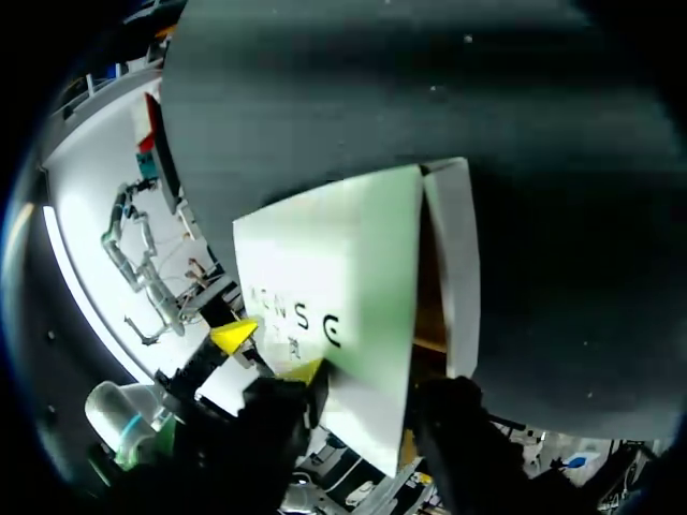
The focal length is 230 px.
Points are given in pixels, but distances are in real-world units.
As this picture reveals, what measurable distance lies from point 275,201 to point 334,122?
0.360ft

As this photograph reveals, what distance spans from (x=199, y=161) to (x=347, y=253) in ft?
1.270

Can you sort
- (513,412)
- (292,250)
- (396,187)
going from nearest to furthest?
(396,187), (292,250), (513,412)

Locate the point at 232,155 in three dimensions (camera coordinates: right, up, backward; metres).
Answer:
(-0.140, 0.132, -0.196)

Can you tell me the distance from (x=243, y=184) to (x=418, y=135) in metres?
0.209

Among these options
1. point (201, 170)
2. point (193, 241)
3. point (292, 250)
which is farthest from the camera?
point (193, 241)

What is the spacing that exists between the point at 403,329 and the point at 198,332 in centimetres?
338.1

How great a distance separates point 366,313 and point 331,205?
0.047 meters

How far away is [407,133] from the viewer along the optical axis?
8.7cm

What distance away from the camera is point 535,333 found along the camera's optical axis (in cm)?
9.7

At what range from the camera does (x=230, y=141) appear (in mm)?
183

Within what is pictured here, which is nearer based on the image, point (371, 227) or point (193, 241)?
point (371, 227)

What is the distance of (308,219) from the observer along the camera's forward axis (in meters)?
0.106

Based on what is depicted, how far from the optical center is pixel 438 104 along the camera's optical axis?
0.069 metres

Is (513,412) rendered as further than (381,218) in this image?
Yes

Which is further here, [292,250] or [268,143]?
[268,143]

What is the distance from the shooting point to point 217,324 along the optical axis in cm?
162.9

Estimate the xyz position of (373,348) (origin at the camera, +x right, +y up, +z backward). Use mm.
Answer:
(6, -29, -86)

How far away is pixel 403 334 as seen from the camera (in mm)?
74

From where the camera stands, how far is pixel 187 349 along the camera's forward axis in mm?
2324

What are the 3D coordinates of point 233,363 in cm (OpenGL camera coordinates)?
(-184.9, -132.6, -278.4)

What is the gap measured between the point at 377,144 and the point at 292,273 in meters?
0.085

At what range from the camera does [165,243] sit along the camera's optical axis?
6.800ft
